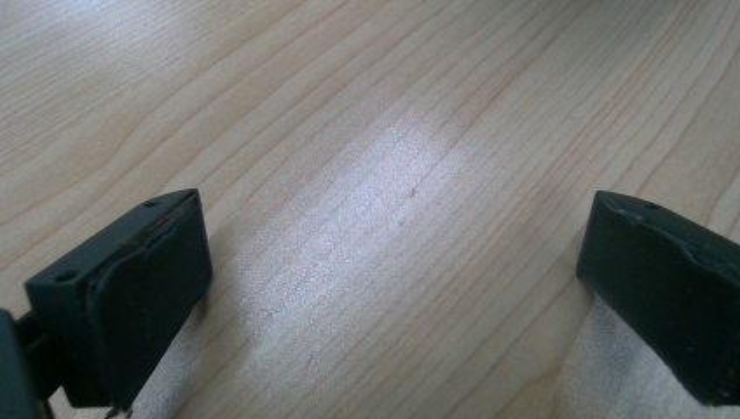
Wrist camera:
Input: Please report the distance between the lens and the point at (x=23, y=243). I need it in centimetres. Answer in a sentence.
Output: The point at (x=23, y=243) appears at a camera distance of 9.9 cm.
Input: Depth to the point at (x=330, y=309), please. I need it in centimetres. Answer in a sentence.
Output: Measured from the camera, the point at (x=330, y=309) is 9.4 cm away.
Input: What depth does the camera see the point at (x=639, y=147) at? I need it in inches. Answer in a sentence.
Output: The point at (x=639, y=147) appears at a camera distance of 4.5 in.
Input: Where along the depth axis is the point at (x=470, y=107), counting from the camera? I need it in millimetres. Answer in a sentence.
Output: In this image, the depth of the point at (x=470, y=107) is roughly 119 mm.
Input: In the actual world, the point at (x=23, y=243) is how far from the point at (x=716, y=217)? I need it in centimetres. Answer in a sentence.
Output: As the crow flies, the point at (x=23, y=243) to the point at (x=716, y=217) is 18.9 cm.
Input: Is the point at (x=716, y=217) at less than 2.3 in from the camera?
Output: no
